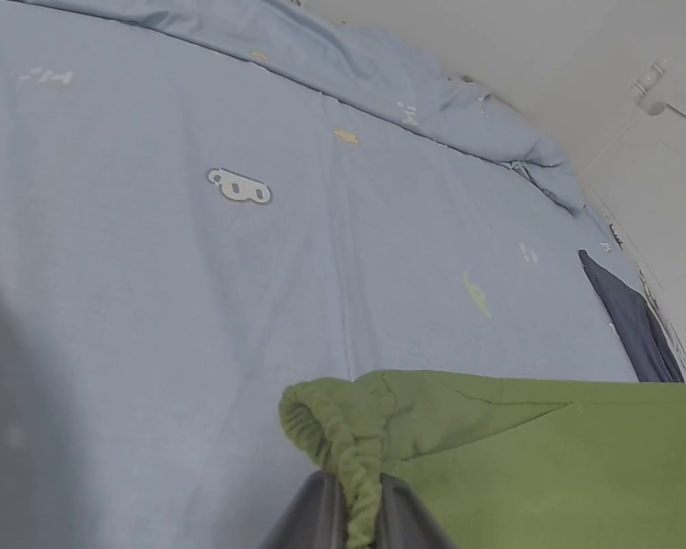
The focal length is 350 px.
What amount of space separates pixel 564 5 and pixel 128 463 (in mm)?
1918

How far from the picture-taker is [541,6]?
3.754ft

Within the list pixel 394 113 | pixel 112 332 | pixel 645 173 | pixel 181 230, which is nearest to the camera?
pixel 112 332

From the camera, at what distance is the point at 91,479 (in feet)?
0.366

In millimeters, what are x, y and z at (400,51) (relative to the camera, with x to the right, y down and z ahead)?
(113, -456, 637)

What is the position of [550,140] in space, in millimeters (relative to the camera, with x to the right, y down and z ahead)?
(508, -337, 749)

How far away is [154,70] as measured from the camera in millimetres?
313

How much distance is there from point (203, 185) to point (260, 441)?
7.22 inches

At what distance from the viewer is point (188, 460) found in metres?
0.136

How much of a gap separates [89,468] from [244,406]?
0.078 metres

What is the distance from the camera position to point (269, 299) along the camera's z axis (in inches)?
8.37

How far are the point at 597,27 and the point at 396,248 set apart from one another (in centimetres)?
180.2

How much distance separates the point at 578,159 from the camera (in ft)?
3.676

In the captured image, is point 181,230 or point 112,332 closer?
point 112,332

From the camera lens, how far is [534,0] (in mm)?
1126

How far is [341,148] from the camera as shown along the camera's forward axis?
1.248 feet

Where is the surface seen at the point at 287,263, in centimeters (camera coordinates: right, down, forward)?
(-3.8, -0.8, 23.8)

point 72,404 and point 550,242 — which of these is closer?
point 72,404

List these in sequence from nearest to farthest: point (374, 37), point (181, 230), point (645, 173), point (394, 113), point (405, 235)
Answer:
1. point (181, 230)
2. point (405, 235)
3. point (394, 113)
4. point (374, 37)
5. point (645, 173)

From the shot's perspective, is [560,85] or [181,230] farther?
[560,85]

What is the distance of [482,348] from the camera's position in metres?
0.280

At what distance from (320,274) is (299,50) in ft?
1.307

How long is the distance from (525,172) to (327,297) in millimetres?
714
